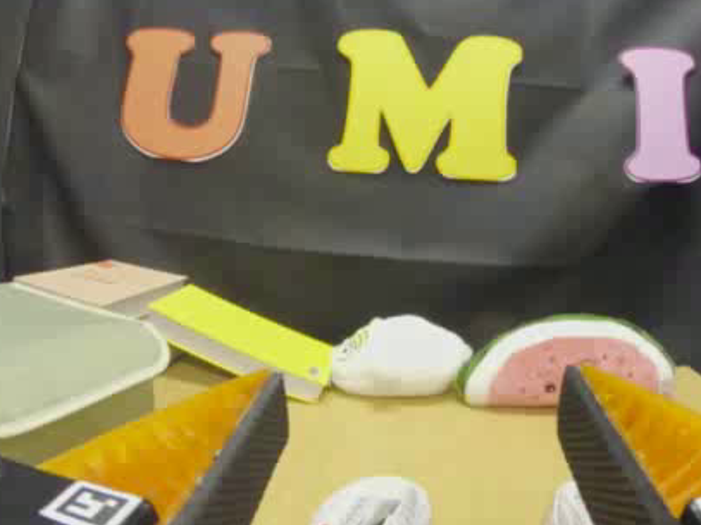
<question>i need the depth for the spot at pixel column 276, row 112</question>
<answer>103.8 centimeters</answer>
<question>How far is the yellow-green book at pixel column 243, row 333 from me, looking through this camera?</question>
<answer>77.4 centimeters</answer>
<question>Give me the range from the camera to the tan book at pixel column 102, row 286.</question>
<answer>79.4 centimeters</answer>
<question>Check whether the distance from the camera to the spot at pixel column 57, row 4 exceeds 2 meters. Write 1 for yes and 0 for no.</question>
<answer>0</answer>
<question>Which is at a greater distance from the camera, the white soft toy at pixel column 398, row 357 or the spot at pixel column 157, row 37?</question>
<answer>The spot at pixel column 157, row 37</answer>
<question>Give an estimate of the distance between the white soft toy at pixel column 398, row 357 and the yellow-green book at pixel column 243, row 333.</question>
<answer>21.7 centimeters</answer>
